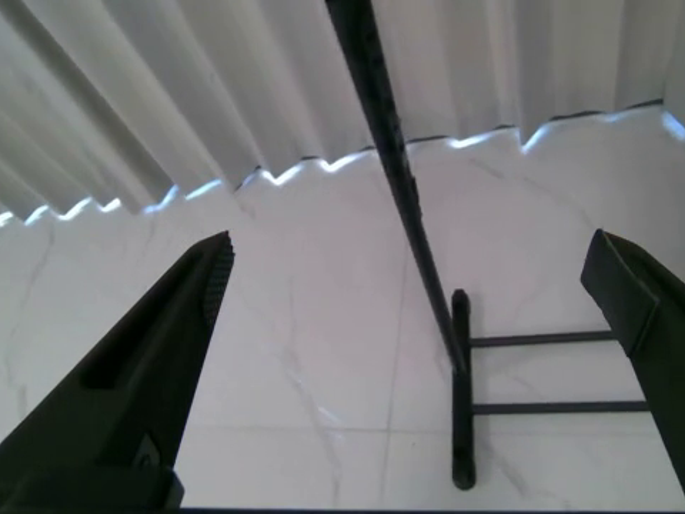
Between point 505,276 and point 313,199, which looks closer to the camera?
point 505,276

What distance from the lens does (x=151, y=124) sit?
127.7 centimetres

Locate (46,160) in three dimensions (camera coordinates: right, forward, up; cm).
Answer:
(-88.5, 144.0, 28.8)

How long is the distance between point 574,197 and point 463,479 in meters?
0.698

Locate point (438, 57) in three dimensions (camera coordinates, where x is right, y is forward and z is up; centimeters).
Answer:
(21.9, 104.1, 45.2)

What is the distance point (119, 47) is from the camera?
1117mm

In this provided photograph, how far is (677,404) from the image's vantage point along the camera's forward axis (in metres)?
0.150

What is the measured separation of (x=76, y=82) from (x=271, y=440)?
102.2 centimetres

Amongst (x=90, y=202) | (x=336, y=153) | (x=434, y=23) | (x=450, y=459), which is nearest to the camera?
(x=450, y=459)

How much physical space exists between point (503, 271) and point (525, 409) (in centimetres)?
31.7

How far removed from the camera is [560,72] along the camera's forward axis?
101.7cm

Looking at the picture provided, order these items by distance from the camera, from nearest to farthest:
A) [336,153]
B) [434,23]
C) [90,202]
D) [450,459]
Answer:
[450,459]
[434,23]
[336,153]
[90,202]

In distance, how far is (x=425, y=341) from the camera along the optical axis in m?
0.977

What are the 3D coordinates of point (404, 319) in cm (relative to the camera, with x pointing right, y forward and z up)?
(13.9, 102.8, -14.0)

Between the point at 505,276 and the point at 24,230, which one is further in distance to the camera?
the point at 24,230

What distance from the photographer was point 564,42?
0.962 metres

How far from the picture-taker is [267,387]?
3.361 feet

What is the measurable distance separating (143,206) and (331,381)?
3.008 ft

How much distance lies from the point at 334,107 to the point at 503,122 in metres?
0.425

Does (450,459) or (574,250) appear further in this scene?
(574,250)

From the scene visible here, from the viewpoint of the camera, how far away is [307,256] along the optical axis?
1.237 metres

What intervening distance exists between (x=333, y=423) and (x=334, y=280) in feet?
1.178

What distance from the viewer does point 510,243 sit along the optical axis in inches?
41.83
